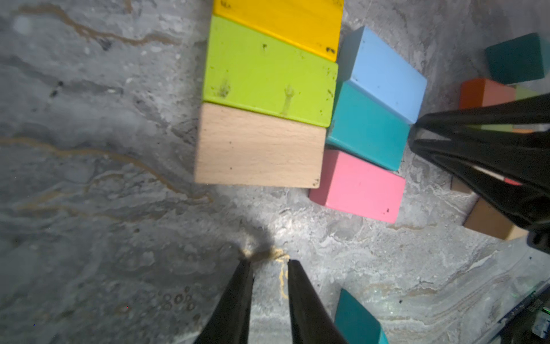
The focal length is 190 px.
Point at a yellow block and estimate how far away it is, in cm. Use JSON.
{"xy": [304, 23], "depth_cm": 8.9}
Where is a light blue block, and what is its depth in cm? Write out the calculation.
Location: (377, 70)
Edges: (370, 95), (396, 52)
Size in pixels = sqrt((396 - 370)^2 + (95 - 52)^2) = 50 px
True size ≈ 3.0 cm
Distance from the camera = focal length * true size / size in pixels = 190 * 3.0 / 50 = 11.4 cm
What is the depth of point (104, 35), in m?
0.070
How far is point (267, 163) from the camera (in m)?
0.087
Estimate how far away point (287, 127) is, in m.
0.090
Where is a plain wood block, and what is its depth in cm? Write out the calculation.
Location: (253, 148)
Edges: (197, 142), (322, 157)
Size in pixels = sqrt((322 - 197)^2 + (157 - 142)^2) = 126 px
True size ≈ 5.9 cm
Distance from the camera = focal length * true size / size in pixels = 190 * 5.9 / 126 = 8.9 cm
